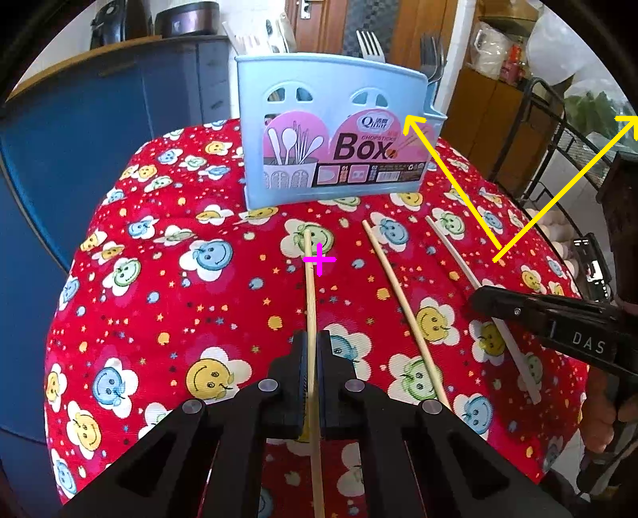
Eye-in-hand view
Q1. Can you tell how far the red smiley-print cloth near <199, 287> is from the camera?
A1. About 153 millimetres.

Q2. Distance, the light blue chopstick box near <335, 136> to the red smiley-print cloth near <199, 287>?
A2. About 148 millimetres.

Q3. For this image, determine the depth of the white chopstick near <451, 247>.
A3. About 198 millimetres.

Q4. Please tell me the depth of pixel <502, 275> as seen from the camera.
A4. About 185 millimetres.

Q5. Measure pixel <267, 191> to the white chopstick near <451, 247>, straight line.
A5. About 170 millimetres.

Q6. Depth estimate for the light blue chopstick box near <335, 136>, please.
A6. About 167 millimetres.

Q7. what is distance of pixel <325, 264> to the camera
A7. About 176 millimetres.

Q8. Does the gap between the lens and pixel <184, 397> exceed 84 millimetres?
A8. Yes.

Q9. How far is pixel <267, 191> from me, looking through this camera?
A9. About 199 millimetres.

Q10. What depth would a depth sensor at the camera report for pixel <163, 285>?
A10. About 149 millimetres.

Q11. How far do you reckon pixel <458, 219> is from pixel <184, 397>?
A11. About 278 millimetres.

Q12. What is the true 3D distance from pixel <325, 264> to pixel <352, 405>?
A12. About 115 millimetres.

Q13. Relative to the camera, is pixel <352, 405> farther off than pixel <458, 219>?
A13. No.

